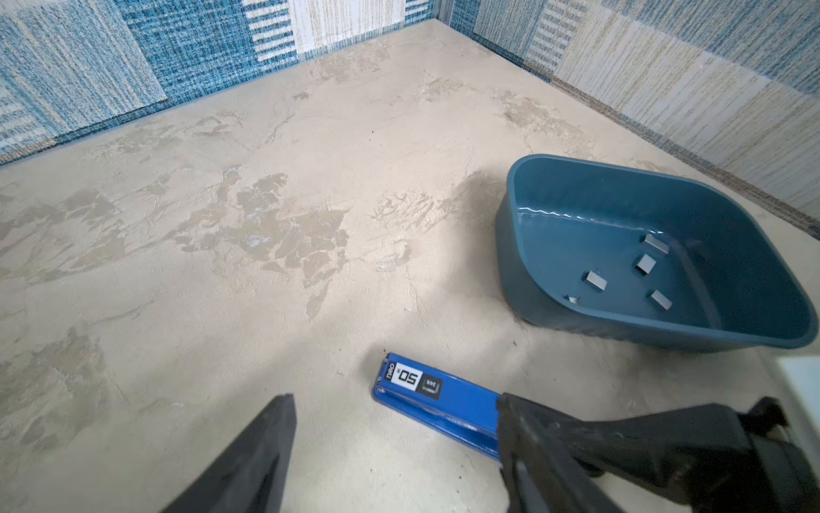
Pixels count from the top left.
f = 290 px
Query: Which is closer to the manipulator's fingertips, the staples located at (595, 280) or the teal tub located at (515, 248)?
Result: The teal tub.
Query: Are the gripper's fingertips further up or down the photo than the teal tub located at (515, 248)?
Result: Down.
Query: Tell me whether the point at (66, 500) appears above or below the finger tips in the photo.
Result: Below.
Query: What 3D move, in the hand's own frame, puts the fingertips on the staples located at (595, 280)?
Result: Right by 20.9 cm; down by 7.2 cm; forward by 18.3 cm.
